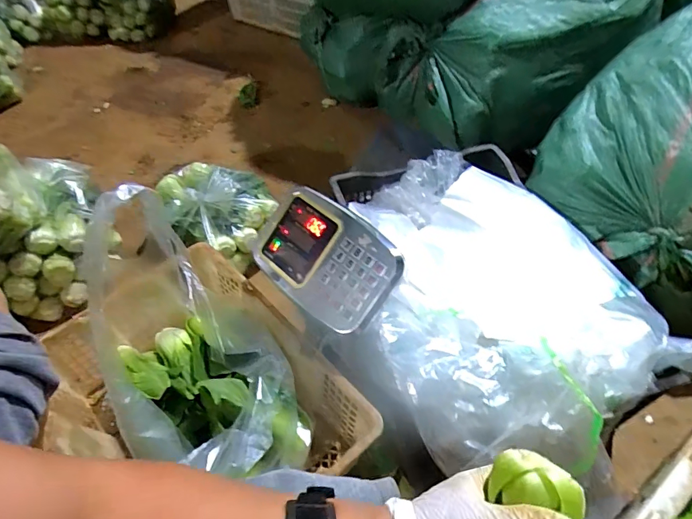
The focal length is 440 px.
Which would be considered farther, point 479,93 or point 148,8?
point 148,8

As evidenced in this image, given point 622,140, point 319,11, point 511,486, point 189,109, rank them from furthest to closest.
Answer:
1. point 189,109
2. point 319,11
3. point 622,140
4. point 511,486

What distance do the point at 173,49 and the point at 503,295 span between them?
5.180ft

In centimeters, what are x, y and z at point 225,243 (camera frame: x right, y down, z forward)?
(-27.1, -3.5, 98.9)

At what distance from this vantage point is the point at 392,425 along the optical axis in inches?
33.28

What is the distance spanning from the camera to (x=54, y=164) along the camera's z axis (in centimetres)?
98.3

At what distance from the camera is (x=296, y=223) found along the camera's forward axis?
688mm

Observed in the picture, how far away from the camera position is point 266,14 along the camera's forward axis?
173.8 cm

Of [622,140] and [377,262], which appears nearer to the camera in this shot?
[377,262]

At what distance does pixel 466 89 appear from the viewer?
1.014 meters

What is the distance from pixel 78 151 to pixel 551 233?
138.3 cm

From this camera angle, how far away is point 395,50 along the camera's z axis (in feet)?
3.704

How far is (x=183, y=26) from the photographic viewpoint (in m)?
1.708

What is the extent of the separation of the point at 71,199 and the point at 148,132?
512mm

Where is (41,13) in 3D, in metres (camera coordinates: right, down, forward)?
(-1.260, -1.017, 1.788)

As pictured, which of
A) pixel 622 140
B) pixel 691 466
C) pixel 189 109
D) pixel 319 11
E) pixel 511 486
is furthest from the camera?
pixel 189 109

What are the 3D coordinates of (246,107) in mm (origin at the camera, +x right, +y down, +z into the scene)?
(-360, -543, 1578)

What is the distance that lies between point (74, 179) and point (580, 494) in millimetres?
1084

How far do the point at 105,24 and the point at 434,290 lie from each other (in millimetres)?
1835

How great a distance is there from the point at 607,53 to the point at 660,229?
1.723 ft

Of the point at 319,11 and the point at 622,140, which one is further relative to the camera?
the point at 319,11

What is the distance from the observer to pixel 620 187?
0.841m

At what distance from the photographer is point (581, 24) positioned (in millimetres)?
1003
